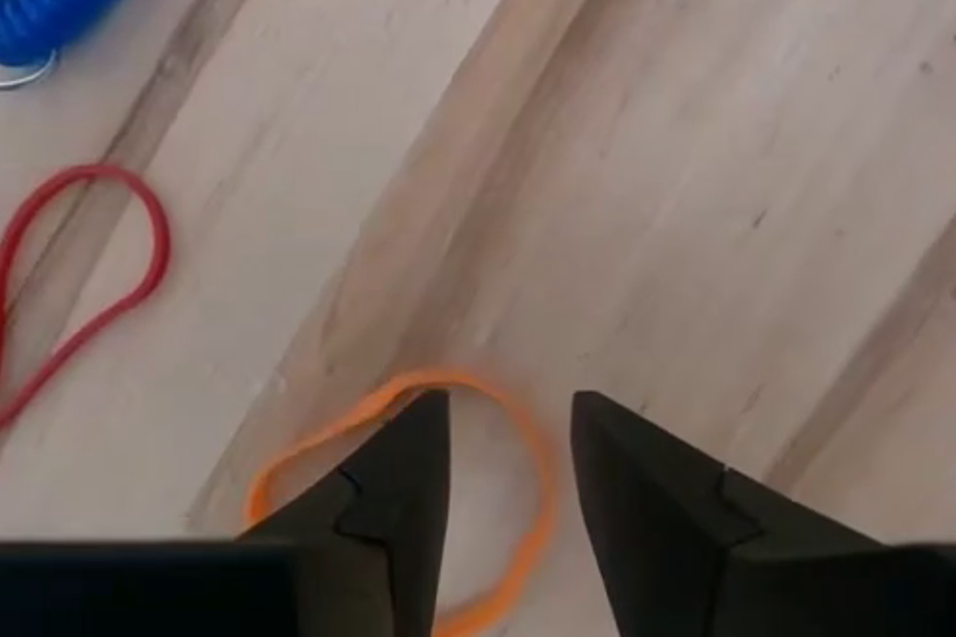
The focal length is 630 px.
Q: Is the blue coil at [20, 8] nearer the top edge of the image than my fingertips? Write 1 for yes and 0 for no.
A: 1
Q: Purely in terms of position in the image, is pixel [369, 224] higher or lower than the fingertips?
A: higher
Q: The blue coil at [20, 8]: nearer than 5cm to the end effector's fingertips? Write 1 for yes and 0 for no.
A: 0
